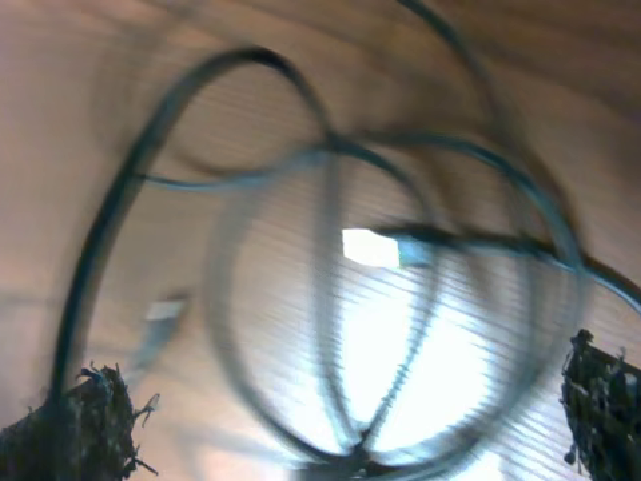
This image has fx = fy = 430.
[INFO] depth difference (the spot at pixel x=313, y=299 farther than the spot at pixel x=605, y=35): 0.059 m
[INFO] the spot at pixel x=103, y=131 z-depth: 0.247 m
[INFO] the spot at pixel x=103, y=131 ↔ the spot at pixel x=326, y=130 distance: 0.140 m
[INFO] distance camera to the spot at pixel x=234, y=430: 0.226 m
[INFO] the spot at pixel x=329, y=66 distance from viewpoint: 0.183 m
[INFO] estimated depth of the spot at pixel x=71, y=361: 0.281 m
